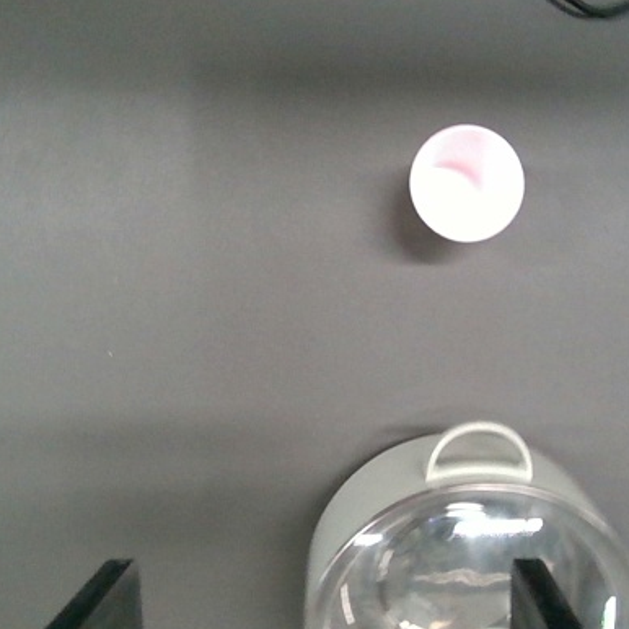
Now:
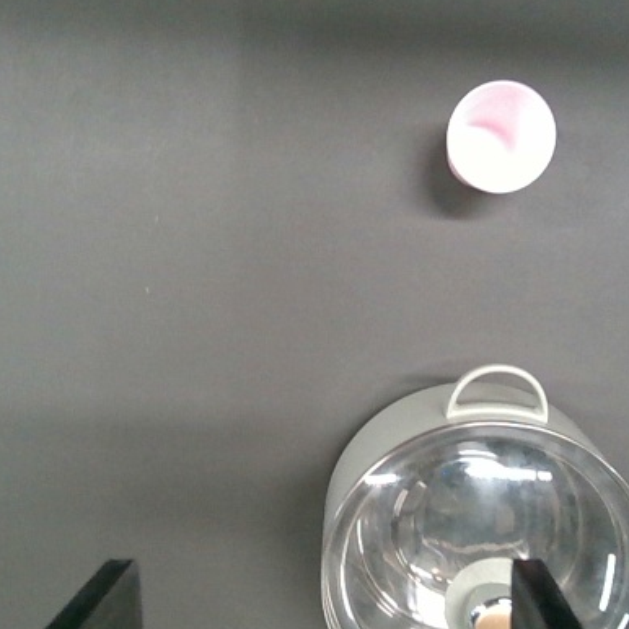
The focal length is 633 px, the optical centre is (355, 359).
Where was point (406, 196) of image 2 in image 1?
[374, 242]
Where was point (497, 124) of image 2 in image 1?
[463, 168]
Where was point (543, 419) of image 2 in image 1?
[527, 476]
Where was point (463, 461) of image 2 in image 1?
[450, 516]
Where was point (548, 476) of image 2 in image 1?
[538, 525]
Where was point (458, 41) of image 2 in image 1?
[419, 81]
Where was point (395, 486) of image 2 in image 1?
[379, 546]
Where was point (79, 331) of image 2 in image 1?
[41, 399]
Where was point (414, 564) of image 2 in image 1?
[405, 621]
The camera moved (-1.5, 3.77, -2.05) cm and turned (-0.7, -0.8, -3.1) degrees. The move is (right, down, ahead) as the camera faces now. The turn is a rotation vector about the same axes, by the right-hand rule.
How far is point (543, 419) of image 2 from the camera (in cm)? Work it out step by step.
Match in image 1: (527, 476)
Lens distortion: small
Without the rotation = (527, 476) rotated by (0.7, 0.8, 3.1) degrees = (530, 478)
Shift in y = 478 − 419 = 59 px
Pixels from centre = 478 − 359 = 119 px
Depth = (focal length × move down − pixels from centre × move ahead) ÷ shift = (633 × 3.77 − 119 × (-2.05)) ÷ 59 = (2386.41 − (-243.95)) ÷ 59 = 2630.36 ÷ 59 = 44.6 cm
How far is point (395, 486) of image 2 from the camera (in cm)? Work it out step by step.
Match in image 1: (379, 546)
Lens distortion: small
Without the rotation = (379, 546) rotated by (0.7, 0.8, 3.1) degrees = (378, 539)
Shift in y = 539 − 486 = 53 px
Pixels from centre = 539 − 359 = 180 px
Depth = (focal length × move down − pixels from centre × move ahead) ÷ shift = (633 × 3.77 − 180 × (-2.05)) ÷ 53 = (2386.41 − (-369)) ÷ 53 = 2755.41 ÷ 53 = 52.0 cm
